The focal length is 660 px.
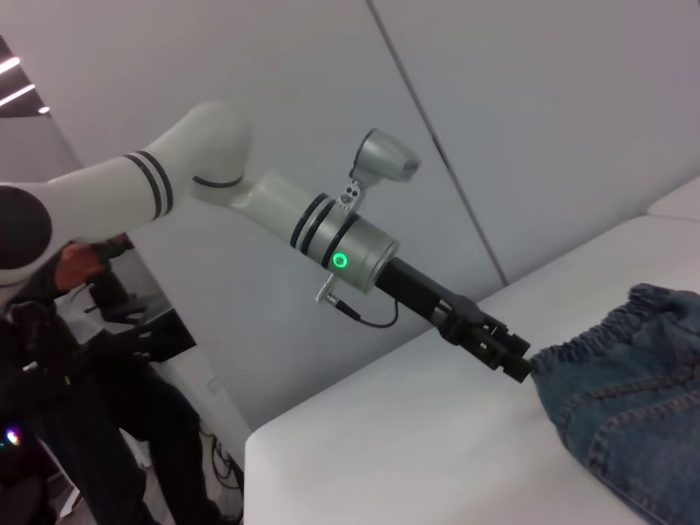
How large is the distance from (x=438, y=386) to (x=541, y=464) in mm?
211

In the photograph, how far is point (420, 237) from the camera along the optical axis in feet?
2.81

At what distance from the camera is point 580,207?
88.3cm

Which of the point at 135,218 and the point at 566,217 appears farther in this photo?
the point at 566,217

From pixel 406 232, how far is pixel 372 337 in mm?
151

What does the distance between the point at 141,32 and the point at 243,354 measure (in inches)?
16.06

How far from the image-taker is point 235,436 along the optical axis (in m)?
1.66

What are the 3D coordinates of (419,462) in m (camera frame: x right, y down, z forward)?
(0.057, 0.181, 0.607)

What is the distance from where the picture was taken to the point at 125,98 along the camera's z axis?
77.2cm

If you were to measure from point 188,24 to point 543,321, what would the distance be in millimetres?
524

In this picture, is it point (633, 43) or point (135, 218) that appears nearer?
point (135, 218)

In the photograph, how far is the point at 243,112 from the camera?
31.21 inches

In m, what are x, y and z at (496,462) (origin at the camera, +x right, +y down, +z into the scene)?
(0.114, 0.164, 0.551)

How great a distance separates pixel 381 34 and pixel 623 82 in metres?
0.32

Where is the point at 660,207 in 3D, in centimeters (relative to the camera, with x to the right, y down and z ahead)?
(39.6, -7.4, 87.5)

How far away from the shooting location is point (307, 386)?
35.09 inches

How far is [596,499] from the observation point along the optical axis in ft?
1.52

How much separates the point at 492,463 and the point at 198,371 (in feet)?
3.82

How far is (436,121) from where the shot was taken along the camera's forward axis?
32.51 inches

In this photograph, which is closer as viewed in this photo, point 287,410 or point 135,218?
point 135,218

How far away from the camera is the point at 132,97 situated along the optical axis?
0.77m
